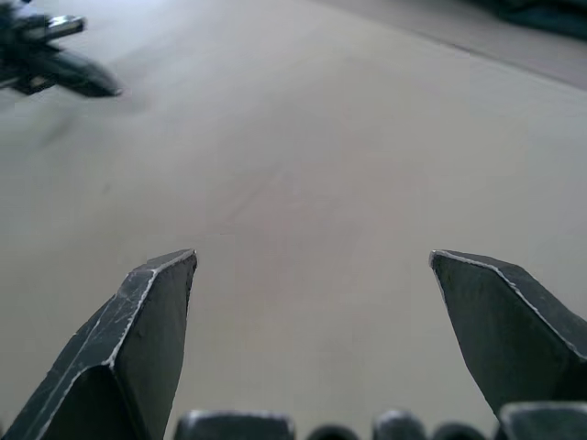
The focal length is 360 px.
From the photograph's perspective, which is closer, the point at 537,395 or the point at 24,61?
the point at 537,395

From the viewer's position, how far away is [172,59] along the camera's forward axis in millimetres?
338

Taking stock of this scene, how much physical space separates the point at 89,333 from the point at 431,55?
31.3 cm

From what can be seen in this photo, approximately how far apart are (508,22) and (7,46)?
1.370ft

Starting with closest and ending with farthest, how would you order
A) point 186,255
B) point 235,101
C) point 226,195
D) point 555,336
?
1. point 555,336
2. point 186,255
3. point 226,195
4. point 235,101

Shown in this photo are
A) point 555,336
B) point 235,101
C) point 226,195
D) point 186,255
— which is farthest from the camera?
point 235,101

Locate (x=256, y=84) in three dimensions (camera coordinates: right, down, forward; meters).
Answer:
(-0.031, -0.110, 0.297)

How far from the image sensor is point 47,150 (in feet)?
0.943

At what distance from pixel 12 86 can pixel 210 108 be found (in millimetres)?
180

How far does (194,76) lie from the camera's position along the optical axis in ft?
1.038

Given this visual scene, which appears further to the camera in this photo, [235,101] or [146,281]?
[235,101]

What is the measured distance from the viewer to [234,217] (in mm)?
224

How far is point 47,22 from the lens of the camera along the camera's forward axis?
298 mm

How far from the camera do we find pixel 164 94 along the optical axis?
0.306m

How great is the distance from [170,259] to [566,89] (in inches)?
11.57

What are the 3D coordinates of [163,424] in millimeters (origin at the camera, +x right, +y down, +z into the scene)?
(-27, 43, 73)

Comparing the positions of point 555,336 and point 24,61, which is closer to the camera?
point 555,336

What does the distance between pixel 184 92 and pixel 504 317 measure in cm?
29.8

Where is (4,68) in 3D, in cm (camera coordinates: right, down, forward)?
(-24.2, -12.4, 29.6)

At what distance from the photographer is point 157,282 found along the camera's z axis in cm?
7.5

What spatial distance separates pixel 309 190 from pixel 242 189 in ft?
0.145

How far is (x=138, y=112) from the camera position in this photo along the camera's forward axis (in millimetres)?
298

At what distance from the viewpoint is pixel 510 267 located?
0.076 m
